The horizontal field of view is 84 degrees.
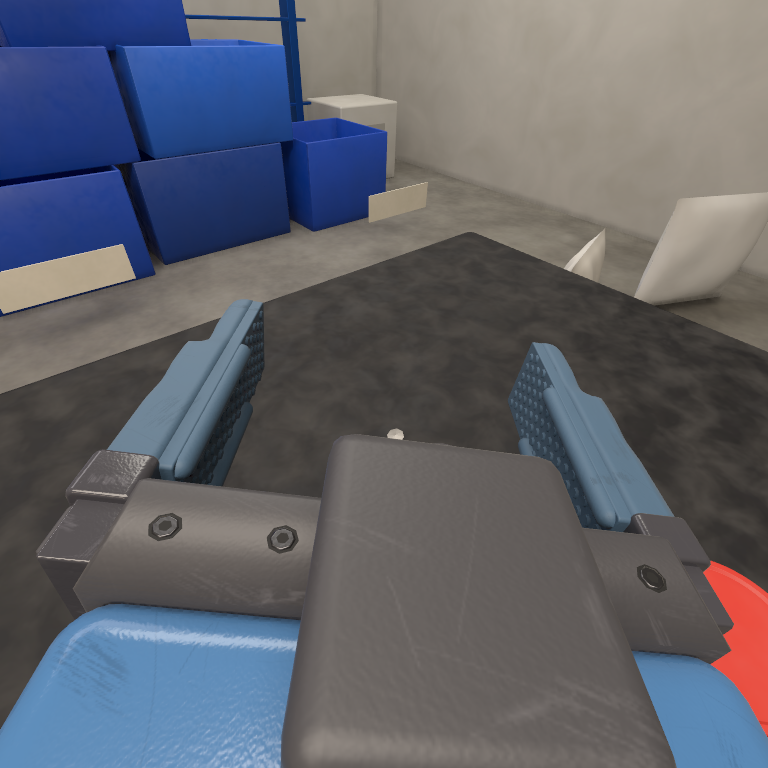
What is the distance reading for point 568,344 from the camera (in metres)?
0.617

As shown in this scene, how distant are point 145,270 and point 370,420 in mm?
2136

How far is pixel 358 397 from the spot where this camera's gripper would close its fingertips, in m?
0.363

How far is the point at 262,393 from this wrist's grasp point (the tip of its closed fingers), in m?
0.391

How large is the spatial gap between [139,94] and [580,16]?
2511mm

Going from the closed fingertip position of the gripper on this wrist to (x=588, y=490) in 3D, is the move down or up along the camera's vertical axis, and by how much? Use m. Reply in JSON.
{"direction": "down", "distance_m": 0.036}

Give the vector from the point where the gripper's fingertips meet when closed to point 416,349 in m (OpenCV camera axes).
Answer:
(0.042, -0.037, 0.438)

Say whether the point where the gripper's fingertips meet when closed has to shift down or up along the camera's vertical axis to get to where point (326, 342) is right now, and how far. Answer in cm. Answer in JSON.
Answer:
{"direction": "up", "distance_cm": 4.8}

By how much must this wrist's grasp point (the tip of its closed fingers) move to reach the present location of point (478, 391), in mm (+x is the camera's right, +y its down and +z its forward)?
(114, 20, 375)

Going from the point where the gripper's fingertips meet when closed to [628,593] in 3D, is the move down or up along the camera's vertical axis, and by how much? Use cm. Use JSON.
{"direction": "down", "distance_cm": 4.4}

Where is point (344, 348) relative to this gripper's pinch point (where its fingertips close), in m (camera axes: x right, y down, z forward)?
(-0.059, -0.038, 0.435)

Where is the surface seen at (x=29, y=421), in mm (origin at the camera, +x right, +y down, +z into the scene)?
(-392, 41, 472)

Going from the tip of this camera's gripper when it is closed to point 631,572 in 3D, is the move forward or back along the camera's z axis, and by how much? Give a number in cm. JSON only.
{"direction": "back", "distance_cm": 8.7}

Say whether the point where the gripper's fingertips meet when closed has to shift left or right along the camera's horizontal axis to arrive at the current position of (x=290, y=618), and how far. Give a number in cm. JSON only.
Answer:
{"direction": "left", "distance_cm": 1.7}

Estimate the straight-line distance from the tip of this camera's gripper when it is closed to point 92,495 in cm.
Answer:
10.3

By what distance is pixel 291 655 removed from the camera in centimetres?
5.3

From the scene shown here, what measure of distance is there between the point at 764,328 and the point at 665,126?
51.57 inches

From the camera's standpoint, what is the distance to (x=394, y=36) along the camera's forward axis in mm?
3570

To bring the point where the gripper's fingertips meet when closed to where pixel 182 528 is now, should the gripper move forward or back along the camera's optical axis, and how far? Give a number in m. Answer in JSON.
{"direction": "back", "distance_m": 0.093}

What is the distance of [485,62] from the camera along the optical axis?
10.105ft
